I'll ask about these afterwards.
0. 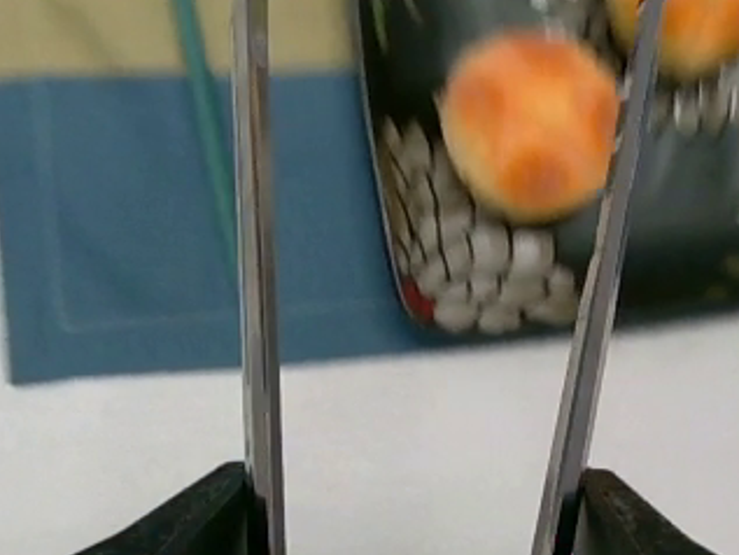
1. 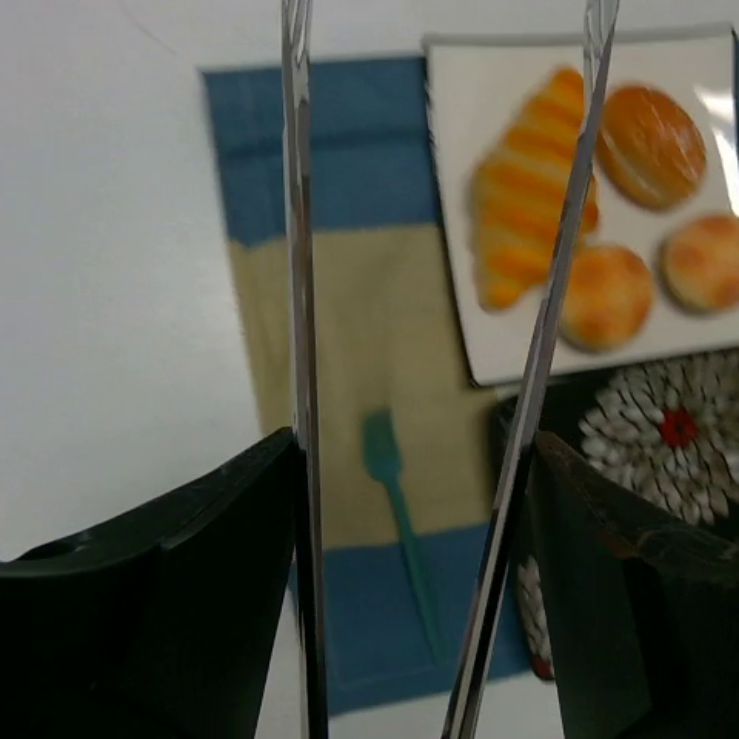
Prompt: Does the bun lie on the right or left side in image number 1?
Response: right

